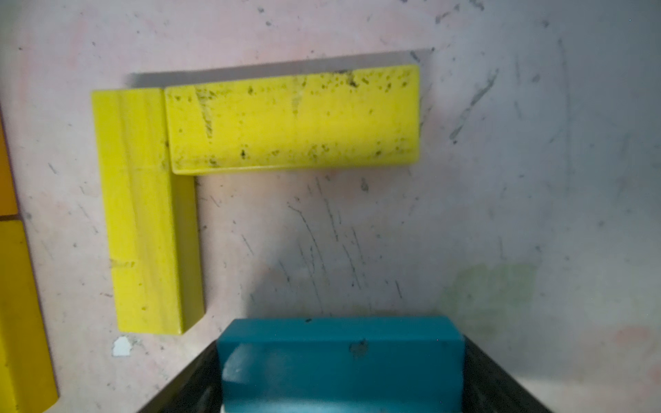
(1) Camera-to-surface at (273, 225) range?
Solution: 0.103 m.
(2) Camera-to-surface at (269, 98) range?
Solution: 0.083 m.
(3) Camera-to-surface at (175, 132) range?
Solution: 0.087 m.
(4) Camera-to-surface at (345, 183) range?
Solution: 0.098 m.
(5) Camera-to-surface at (119, 67) range?
Solution: 0.102 m.
